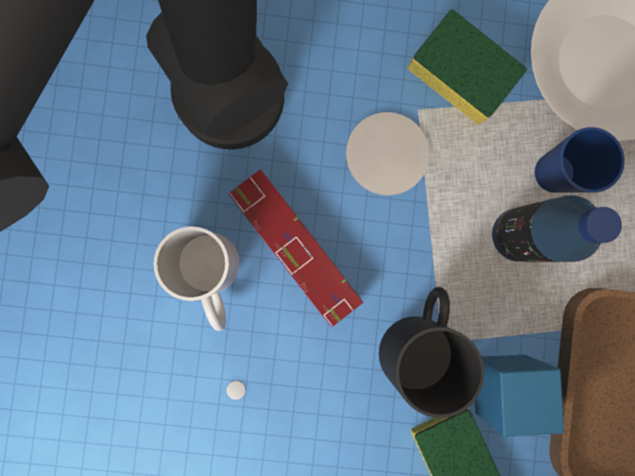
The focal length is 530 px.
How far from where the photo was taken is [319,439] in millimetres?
585

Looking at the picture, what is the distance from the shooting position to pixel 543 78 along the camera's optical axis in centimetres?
59.3

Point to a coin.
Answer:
(235, 390)

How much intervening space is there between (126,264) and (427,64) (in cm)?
39.5

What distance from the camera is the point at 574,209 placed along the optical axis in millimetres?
464

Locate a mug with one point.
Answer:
(432, 362)

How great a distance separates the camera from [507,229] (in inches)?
21.93

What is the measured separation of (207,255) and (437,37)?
346 mm

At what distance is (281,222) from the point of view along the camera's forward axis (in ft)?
1.830

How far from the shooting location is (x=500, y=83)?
57.2 centimetres

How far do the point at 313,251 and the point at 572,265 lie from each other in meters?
0.300

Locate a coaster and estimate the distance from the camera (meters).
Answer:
[387, 153], 0.597 meters

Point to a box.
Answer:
[296, 247]

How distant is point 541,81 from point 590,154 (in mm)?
97

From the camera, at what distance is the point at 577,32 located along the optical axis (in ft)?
2.009

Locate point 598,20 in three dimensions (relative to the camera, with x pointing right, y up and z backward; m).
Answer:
(0.327, 0.254, -0.614)

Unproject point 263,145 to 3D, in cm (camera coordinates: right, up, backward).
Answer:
(-6.1, 10.4, -59.6)

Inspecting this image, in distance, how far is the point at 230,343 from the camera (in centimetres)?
58.5
